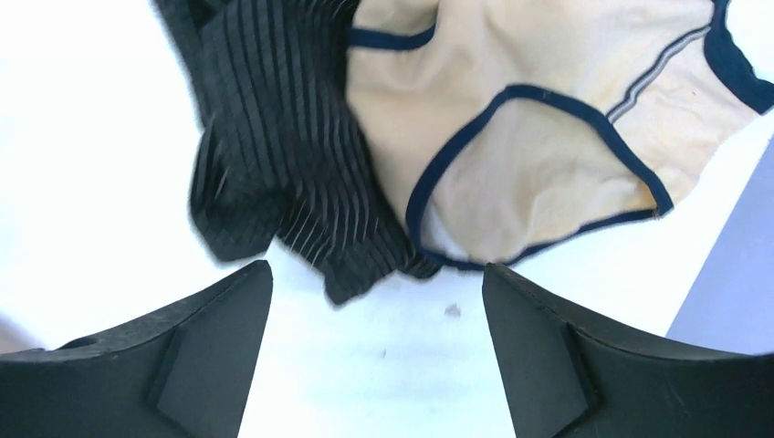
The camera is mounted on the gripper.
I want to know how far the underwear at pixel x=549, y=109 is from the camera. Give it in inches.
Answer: 8.0
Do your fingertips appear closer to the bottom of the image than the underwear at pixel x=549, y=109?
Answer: yes
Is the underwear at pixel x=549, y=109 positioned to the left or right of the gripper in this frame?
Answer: right
